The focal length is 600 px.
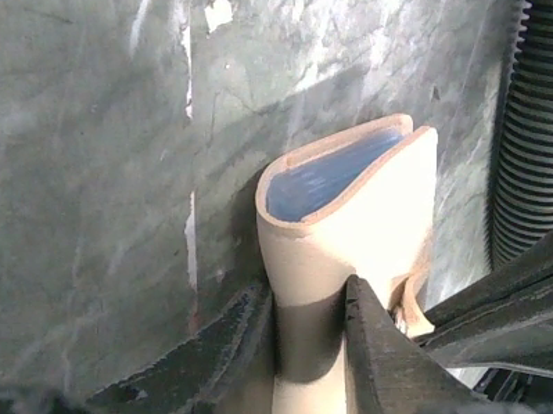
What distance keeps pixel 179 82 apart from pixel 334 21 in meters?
0.05

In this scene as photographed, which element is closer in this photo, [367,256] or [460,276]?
[367,256]

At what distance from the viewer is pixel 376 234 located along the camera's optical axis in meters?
0.14

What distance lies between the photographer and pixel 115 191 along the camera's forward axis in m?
0.12

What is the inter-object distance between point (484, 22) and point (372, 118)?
0.09 metres

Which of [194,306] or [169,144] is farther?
[194,306]

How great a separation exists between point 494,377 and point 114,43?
418 millimetres

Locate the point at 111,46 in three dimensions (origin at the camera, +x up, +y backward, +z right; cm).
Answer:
(2.7, -10.6, -2.8)

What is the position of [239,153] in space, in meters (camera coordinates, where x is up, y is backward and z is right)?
(0.012, -0.140, -0.008)

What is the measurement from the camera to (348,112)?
171 mm

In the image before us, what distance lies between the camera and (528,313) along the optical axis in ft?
0.49

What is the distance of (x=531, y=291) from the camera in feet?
0.50

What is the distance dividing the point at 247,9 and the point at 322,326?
0.07 metres

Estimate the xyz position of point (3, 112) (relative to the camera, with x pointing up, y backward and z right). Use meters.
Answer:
(0.014, -0.095, -0.041)

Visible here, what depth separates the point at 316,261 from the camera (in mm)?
124

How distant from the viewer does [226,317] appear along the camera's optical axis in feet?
0.36

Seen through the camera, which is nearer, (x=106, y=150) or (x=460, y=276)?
(x=106, y=150)

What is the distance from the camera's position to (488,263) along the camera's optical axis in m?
0.34

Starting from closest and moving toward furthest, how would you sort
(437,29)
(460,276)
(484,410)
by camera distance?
(484,410)
(437,29)
(460,276)

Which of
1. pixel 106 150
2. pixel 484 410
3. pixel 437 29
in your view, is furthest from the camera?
pixel 437 29

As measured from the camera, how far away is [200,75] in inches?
4.85

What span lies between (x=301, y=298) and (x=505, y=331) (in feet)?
0.21

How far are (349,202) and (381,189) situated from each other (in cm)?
1.3
